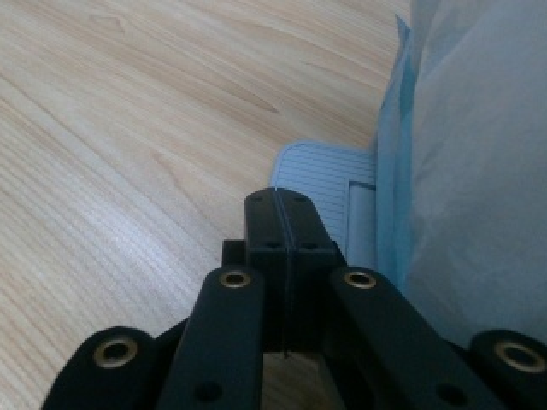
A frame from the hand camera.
What margin of depth does the pedal at (x=320, y=175) have over the spot at (x=505, y=284)?
1. 10 centimetres 2. 23 centimetres 3. 15 centimetres 4. 7 centimetres
Answer: 4
how about the spot at (x=511, y=168), is it farther than 14 centimetres from the camera
1. No 2. Yes
Answer: 1
Less than 9 centimetres between the lens and the spot at (x=192, y=149)?
1. Yes 2. No
Answer: 2
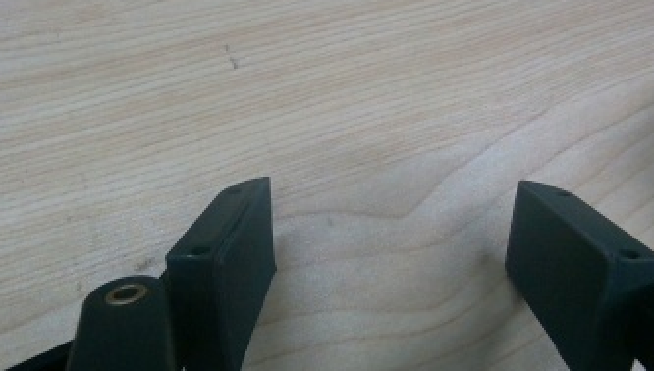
What margin of depth does the spot at (x=142, y=38) have over the spot at (x=334, y=297)?
1. 5 centimetres 2. 8 centimetres 3. 12 centimetres 4. 19 centimetres
Answer: 1
how about the spot at (x=234, y=69), is it farther than 7 centimetres from the camera
1. Yes 2. No
Answer: 1
Less than 10 centimetres between the lens and the spot at (x=275, y=34)?
1. No 2. Yes
Answer: 1
